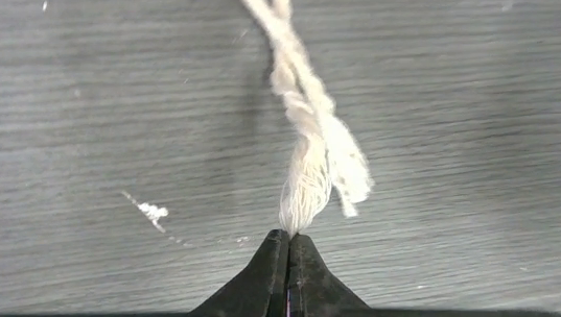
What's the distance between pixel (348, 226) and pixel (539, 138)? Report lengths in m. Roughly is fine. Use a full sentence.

The real-world distance between pixel (348, 226) and pixel (539, 138) is approximately 0.10 m.

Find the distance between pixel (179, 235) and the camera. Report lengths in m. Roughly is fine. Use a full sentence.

The photo places pixel (179, 235) at a depth of 0.19 m.

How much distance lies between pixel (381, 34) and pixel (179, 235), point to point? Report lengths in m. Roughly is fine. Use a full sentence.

As the crow flies, pixel (381, 34) to pixel (179, 235) is 0.12 m.

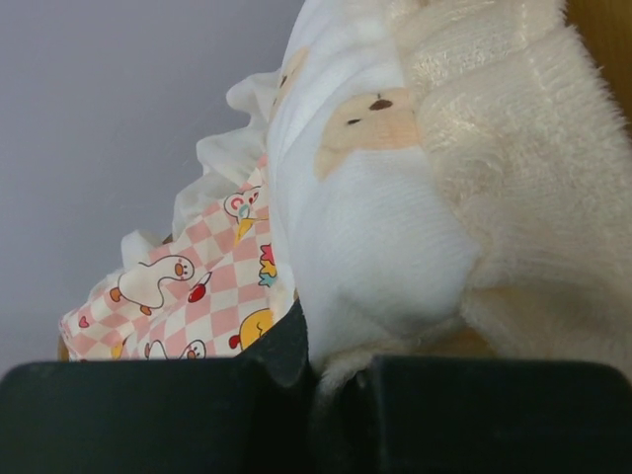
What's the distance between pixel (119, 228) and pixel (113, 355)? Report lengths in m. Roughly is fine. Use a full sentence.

The real-world distance between pixel (119, 228) and pixel (113, 355) is approximately 0.28 m.

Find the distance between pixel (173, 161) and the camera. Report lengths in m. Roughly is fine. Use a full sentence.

The photo places pixel (173, 161) at a depth of 0.51 m.

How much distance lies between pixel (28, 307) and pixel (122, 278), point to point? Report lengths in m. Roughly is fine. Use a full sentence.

As the crow flies, pixel (28, 307) to pixel (122, 278) is 0.41 m.

